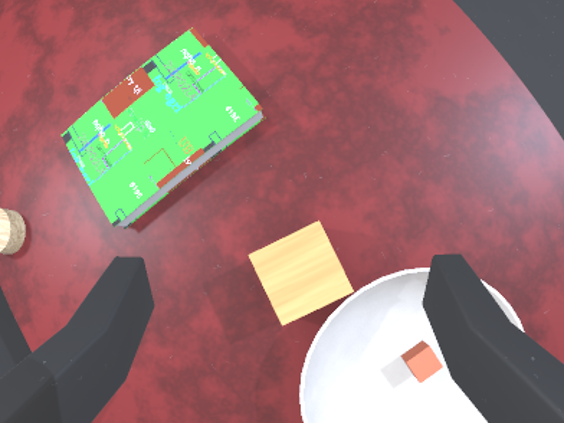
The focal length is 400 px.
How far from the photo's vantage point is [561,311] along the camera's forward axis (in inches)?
12.61

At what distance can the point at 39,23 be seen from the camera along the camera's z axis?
0.407m

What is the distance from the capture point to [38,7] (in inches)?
16.21

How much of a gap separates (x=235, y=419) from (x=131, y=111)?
0.997 ft

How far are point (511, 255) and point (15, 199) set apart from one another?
518mm

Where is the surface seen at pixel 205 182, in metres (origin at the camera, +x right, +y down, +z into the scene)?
(-0.071, -0.027, 0.363)

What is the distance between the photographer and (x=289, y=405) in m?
0.332

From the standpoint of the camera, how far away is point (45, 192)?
1.235 ft

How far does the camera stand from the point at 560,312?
0.320 metres

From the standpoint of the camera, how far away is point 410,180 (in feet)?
1.142

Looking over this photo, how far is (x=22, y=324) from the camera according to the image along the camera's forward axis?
1.186 feet

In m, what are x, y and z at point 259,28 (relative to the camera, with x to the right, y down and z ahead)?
(-0.023, -0.187, 0.378)
